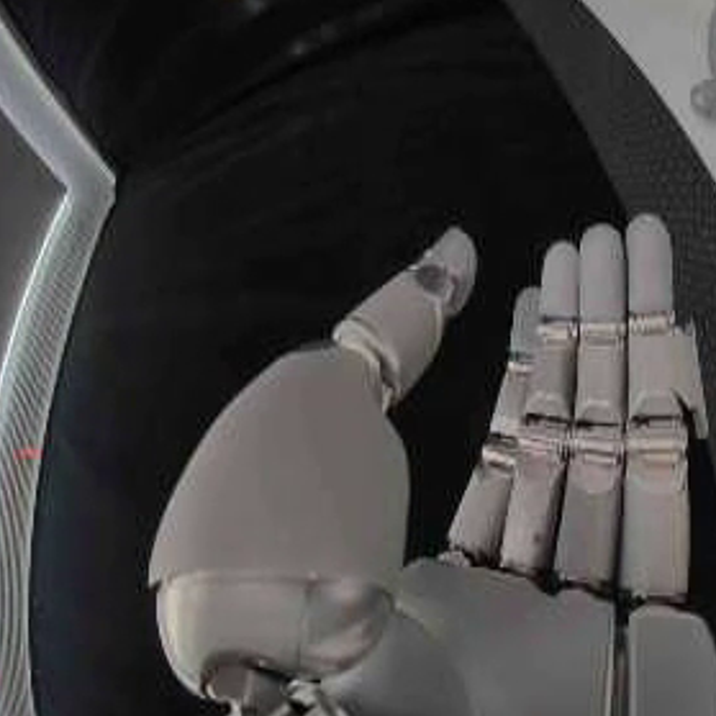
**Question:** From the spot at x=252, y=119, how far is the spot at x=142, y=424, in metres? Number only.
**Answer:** 1.141

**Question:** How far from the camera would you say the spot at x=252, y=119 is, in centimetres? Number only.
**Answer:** 145.9

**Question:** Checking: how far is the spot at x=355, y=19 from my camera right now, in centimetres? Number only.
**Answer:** 130.6

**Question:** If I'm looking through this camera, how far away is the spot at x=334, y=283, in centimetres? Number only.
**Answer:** 87.4

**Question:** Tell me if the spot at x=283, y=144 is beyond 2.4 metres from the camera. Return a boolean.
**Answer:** false

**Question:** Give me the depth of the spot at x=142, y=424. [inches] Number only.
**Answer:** 36.8

